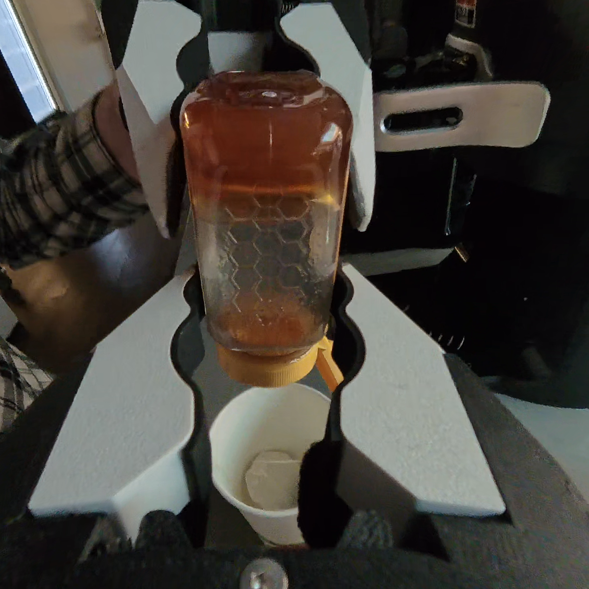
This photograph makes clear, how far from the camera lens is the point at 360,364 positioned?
0.089 metres

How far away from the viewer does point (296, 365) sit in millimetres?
128

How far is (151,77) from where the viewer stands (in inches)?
5.13

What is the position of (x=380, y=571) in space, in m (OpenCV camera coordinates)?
(0.011, 0.035, 0.051)

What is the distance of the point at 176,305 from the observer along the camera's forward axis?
0.344 ft

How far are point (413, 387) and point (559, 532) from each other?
0.032 meters

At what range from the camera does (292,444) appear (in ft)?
1.018

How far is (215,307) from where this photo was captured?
0.389 ft

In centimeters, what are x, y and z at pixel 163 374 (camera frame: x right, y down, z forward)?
(-2.8, 1.7, 8.3)

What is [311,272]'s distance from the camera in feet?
0.378

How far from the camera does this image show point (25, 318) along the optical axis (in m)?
2.285

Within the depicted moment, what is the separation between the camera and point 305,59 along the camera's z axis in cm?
15.0

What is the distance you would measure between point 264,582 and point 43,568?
30mm

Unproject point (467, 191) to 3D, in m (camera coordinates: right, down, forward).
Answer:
(0.208, -0.124, 0.514)
